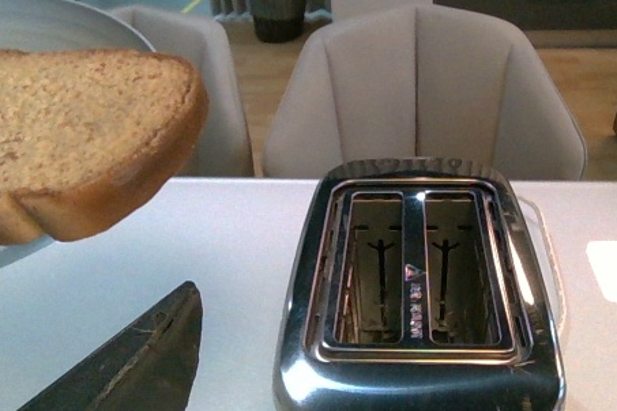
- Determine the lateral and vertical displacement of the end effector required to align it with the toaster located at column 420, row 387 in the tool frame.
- Right by 1.2 centimetres; down by 15.4 centimetres.
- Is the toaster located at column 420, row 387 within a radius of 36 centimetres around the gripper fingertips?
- Yes.
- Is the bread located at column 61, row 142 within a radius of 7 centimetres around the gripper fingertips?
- No.
